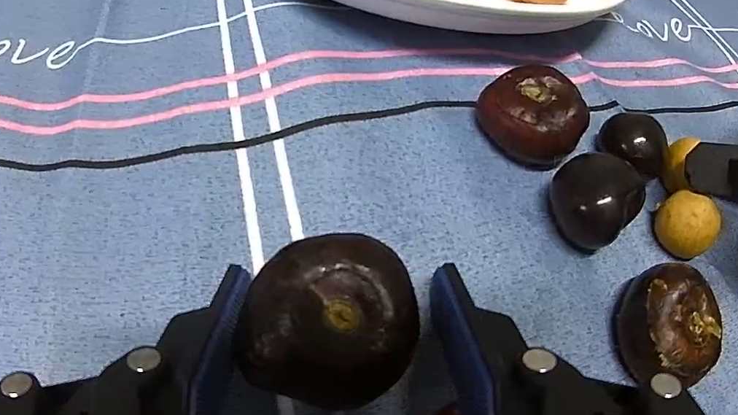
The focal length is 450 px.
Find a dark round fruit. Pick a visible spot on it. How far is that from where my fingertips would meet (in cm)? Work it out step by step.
Where the fingertips would meet: at (338, 277), depth ≈ 13.1 cm
Dark round fruit: at (329, 324), depth ≈ 9.6 cm
Ahead = object depth - fingertip depth = 9.6 - 13.1 = -3.5 cm
Right of the fingertips ≈ -0.2 cm
Down from the fingertips ≈ 0.2 cm
Total distance = √(ahead² + right² + down²) = √((-3.5)² + (-0.2)² + 0.2²) = 3.5 cm
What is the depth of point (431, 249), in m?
0.133
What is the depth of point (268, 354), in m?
0.095
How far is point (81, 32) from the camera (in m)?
0.188
